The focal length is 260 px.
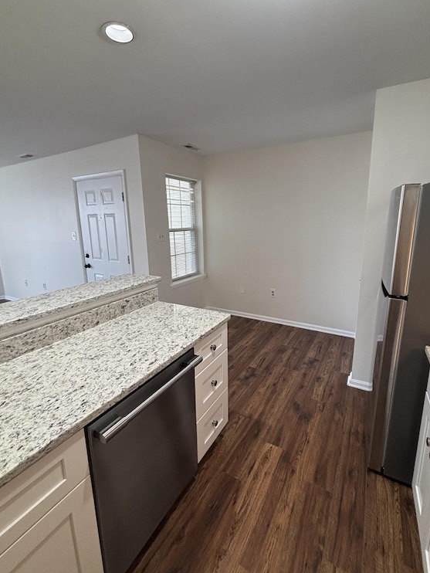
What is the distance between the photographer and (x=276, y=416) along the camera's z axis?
2.07 meters

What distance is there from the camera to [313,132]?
277cm

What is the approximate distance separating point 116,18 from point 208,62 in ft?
1.81

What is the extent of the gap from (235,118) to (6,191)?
446 cm

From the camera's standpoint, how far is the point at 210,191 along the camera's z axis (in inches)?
157

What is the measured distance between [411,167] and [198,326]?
1938 millimetres

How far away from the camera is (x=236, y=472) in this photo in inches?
64.3

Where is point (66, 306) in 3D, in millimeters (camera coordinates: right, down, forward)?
(-772, 99, 1367)

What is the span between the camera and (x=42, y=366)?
3.73 ft

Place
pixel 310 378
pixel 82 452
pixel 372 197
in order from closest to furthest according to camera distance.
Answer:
pixel 82 452, pixel 372 197, pixel 310 378

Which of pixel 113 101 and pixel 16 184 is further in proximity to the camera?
pixel 16 184

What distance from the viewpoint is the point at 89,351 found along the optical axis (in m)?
1.25

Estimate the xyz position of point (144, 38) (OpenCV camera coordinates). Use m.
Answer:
(-0.37, -1.33, 1.31)

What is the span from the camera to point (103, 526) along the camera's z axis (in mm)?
1005

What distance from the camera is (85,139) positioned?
298cm

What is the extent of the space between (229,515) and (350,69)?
9.00 feet

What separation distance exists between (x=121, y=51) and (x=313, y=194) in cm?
254

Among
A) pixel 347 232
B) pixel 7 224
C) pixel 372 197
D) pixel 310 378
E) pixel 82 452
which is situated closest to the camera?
pixel 82 452

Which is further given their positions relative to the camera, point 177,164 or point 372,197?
point 177,164

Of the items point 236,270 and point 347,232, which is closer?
point 347,232

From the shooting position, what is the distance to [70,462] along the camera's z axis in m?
0.85

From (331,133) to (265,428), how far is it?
3.10 m

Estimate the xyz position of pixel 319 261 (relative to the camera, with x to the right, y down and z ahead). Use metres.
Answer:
(1.39, -0.35, 3.35)
